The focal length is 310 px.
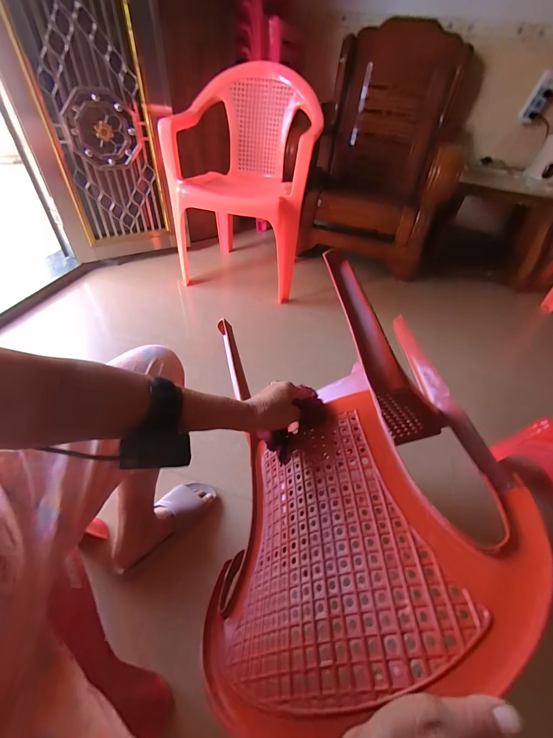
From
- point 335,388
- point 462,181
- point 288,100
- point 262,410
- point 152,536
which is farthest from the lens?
point 462,181

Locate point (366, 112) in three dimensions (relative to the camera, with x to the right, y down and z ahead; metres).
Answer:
(0.449, -1.288, 1.453)

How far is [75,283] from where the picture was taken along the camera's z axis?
134.0 cm

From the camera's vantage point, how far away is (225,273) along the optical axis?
57.43 inches

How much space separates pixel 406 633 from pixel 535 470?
24.20 inches

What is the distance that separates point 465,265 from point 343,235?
59.5cm

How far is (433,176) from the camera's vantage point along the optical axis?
1169mm

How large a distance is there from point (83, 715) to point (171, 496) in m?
0.444

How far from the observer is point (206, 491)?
763 mm

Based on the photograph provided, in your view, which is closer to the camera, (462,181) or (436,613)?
(436,613)

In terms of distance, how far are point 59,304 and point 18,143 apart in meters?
0.580

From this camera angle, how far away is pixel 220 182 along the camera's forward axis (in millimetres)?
1239

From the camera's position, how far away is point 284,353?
131.2cm

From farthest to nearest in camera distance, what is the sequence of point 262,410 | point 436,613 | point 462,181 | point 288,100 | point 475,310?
point 475,310
point 462,181
point 288,100
point 262,410
point 436,613

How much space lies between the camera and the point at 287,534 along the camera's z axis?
0.408m

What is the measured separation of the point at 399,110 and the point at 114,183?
1.376 meters

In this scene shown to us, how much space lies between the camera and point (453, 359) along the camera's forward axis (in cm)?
133.6

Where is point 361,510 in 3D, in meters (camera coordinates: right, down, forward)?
(0.099, 0.164, 0.374)

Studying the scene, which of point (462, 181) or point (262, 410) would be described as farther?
point (462, 181)

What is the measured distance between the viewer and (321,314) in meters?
1.262

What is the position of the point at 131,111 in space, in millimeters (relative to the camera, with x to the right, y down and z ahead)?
(-513, -911, 1026)

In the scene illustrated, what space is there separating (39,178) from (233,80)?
792 mm
